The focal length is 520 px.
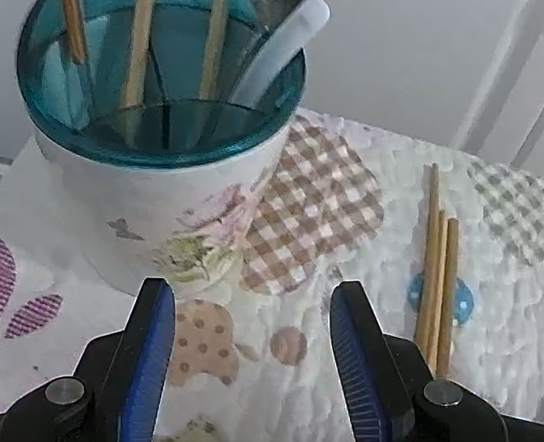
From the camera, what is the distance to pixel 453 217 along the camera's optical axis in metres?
0.332

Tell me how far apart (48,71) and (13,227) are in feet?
0.377

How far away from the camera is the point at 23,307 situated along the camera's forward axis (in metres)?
0.247

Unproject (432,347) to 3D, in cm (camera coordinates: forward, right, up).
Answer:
(26.3, 8.6, -6.8)

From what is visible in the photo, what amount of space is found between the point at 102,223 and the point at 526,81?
0.527m

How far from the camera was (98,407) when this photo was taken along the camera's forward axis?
78 millimetres

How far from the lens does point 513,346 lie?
276 mm

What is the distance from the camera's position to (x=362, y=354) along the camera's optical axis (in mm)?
95

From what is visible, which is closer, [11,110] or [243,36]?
[243,36]

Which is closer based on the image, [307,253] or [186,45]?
[186,45]

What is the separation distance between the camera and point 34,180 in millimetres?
299

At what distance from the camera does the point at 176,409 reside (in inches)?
9.01

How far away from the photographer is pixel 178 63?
0.247 meters

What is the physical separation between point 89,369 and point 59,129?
11.0cm

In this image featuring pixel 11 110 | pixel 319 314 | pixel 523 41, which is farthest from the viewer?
pixel 11 110

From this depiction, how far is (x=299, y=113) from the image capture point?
37.0 cm

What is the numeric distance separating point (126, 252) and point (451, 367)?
179mm

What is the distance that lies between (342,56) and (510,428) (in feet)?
1.716

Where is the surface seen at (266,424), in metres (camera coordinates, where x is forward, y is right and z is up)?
(0.231, -0.002, -0.096)

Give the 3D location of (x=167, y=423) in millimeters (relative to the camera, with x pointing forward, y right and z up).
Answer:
(224, -47, -94)

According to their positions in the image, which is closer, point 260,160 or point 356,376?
point 356,376

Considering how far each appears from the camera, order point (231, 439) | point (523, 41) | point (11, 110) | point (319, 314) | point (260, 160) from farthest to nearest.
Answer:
1. point (11, 110)
2. point (523, 41)
3. point (319, 314)
4. point (231, 439)
5. point (260, 160)

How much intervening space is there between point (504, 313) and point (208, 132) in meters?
0.207
